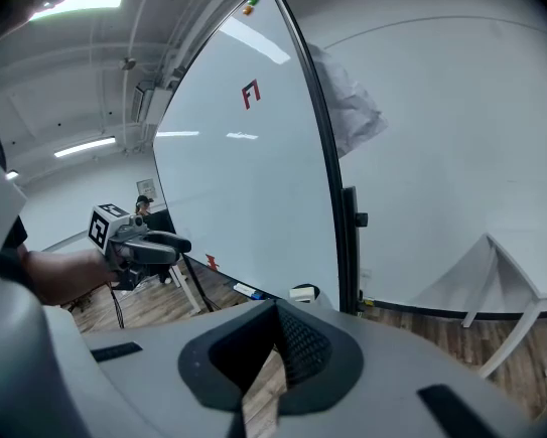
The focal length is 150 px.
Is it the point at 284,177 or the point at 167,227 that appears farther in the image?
the point at 167,227

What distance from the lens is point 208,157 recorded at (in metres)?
0.47

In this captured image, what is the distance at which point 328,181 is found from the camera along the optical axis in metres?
0.26

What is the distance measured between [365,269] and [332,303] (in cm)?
102.1

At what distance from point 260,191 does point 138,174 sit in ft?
16.29

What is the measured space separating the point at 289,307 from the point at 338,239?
8.38 inches

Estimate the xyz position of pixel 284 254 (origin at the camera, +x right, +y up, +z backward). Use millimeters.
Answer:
(28, -90, -379)

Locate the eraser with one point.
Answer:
(300, 294)

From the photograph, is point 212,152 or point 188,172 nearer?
point 212,152

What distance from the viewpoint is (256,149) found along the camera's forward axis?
33.6cm

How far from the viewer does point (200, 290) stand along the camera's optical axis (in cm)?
120.4

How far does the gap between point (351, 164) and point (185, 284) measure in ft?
6.43

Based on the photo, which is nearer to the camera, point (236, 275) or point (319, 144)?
point (319, 144)

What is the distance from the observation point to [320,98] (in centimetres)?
21.6

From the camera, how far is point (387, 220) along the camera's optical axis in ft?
3.02

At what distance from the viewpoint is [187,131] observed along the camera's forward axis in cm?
52.1

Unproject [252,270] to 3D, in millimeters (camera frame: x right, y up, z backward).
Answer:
(-73, -177, -503)

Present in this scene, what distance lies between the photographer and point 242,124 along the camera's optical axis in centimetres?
33.9
